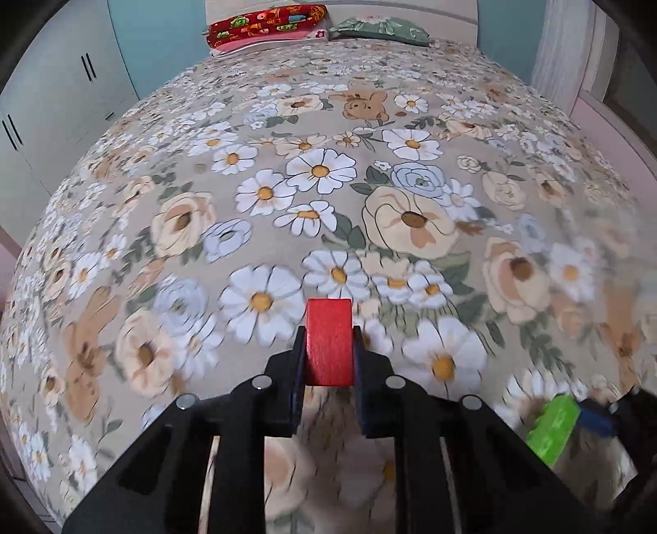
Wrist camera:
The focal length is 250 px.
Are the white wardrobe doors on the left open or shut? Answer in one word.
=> Shut
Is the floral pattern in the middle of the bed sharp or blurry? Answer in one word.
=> Sharp
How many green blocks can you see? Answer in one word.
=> One
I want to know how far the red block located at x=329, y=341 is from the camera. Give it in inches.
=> 4.0 inches.
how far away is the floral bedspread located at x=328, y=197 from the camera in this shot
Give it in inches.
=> 9.1 inches.
